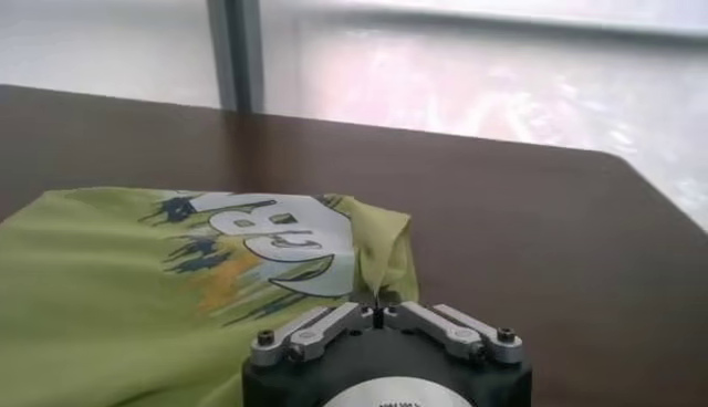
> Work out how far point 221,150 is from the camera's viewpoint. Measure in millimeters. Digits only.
567
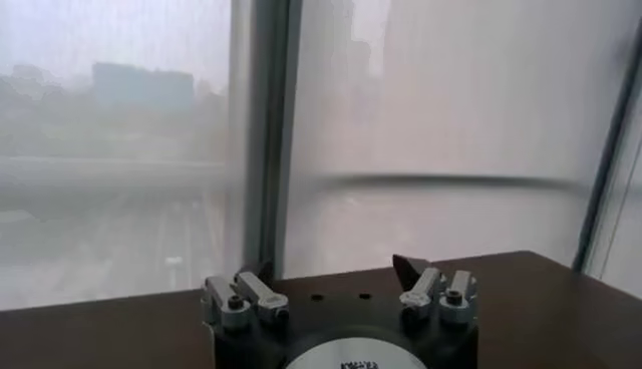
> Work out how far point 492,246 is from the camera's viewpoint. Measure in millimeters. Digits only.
913
